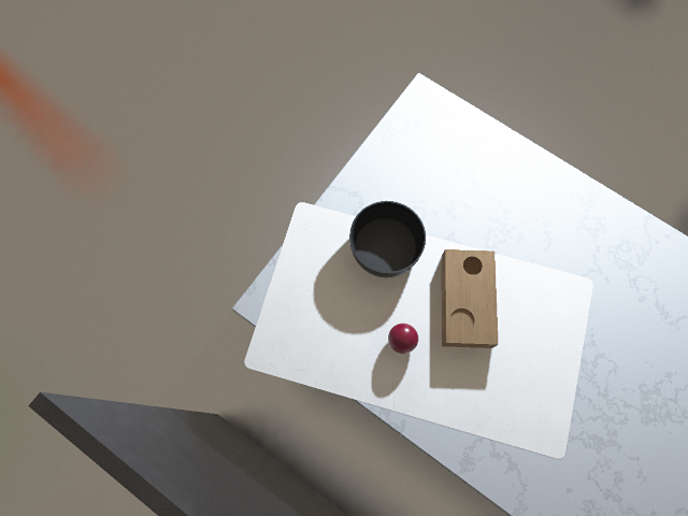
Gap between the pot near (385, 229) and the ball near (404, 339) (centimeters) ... 9
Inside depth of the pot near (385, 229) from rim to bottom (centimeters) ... 7
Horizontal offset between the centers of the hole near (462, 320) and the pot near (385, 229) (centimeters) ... 21
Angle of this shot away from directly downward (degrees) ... 17
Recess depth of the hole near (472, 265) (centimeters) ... 2
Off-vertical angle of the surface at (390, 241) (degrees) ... 90
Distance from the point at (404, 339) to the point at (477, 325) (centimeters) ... 14
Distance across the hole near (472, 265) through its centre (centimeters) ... 4
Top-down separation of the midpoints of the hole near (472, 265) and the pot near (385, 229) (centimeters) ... 17
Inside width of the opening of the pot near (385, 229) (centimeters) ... 14
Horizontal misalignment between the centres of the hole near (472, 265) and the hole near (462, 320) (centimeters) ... 11
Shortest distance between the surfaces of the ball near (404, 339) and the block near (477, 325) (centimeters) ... 5
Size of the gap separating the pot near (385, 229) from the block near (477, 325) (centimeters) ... 4
